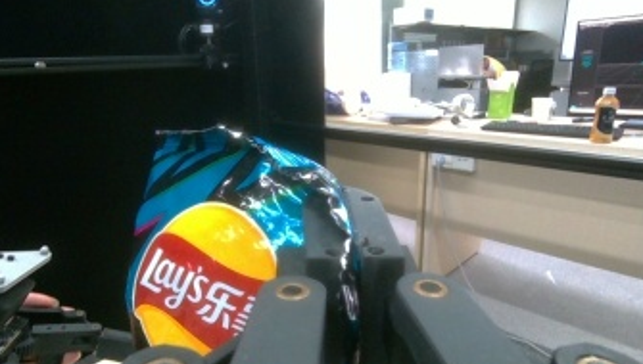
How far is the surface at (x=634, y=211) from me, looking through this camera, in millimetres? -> 1280
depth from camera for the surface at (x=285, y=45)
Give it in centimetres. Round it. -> 141
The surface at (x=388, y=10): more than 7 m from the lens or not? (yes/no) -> no
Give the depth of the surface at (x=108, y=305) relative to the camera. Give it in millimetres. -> 1304
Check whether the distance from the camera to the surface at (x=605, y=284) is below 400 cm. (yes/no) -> yes
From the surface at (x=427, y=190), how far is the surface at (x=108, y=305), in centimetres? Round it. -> 124
